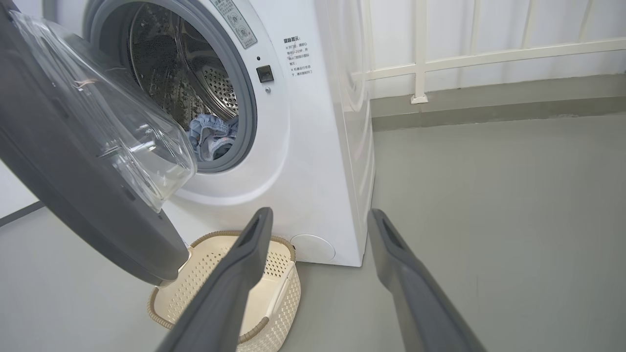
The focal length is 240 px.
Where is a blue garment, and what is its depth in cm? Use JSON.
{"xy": [212, 133], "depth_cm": 48.3}
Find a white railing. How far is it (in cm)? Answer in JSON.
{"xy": [418, 70], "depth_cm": 96.6}
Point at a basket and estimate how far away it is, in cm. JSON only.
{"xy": [174, 299], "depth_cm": 50.6}
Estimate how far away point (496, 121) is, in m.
0.931
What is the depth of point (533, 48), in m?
0.848
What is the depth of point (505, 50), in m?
0.887
